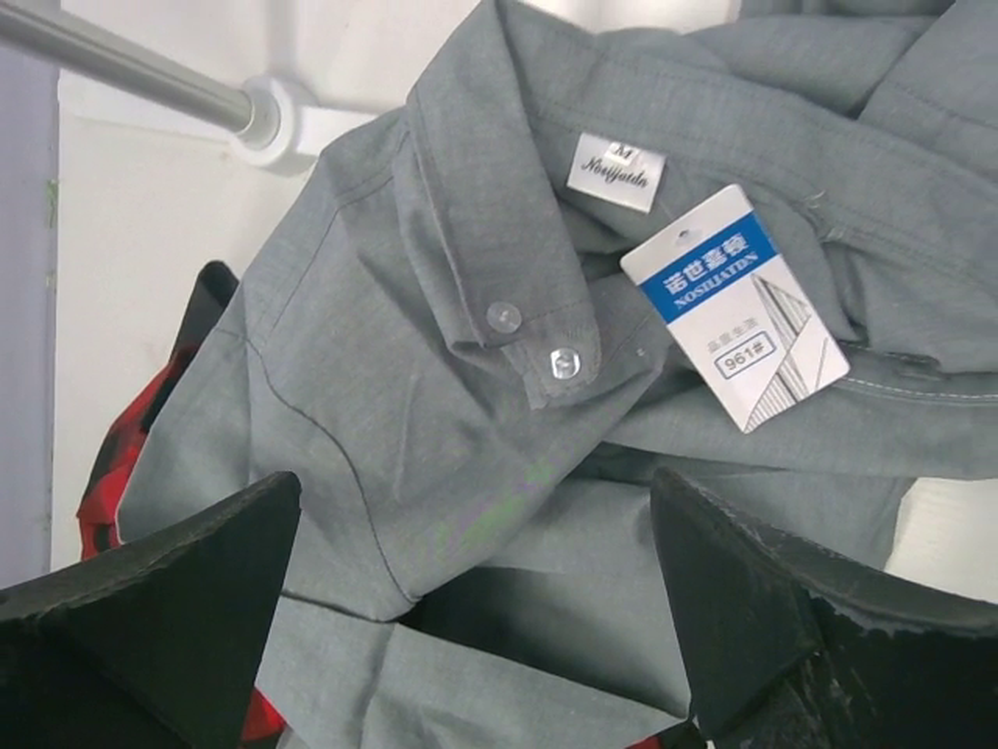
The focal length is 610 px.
Operator: Starting at the gripper's fingertips, how far do you go along each camera axis (x right, y down, z forward) to get to the white-and-blue tag? Answer in centimetres as x, y, z.
Robot: (9.7, -4.5, 8.9)
